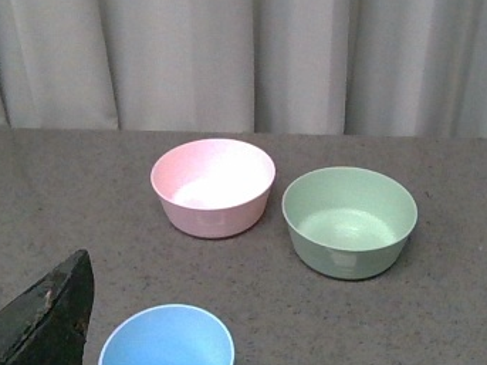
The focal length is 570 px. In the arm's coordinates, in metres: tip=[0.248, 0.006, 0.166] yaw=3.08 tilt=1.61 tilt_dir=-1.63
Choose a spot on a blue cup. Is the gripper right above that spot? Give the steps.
Blue cup: pixel (166, 362)
Spot straight below the gripper: below the picture
Offset right in the picture ≈ -0.081 m
Offset up in the picture ≈ 0.180 m
Picture right, in the arm's axes = (cos(yaw), sin(yaw)) = (cos(3.08), sin(3.08)) = (-0.998, 0.062)
Picture up, in the arm's axes = (-sin(yaw), cos(yaw)) = (-0.062, -0.998)
Move = offset right × picture right + offset up × picture up = -0.081 × (-0.998, 0.062) + 0.180 × (-0.062, -0.998) = (0.070, -0.185) m
Target = tip + move = (0.248, 0.006) + (0.070, -0.185) = (0.318, -0.179) m
Distance to move = √(0.070² + (-0.185)²) = 0.198 m
Lined up (within 0.02 m)? 0.198 ≥ 0.02, so no
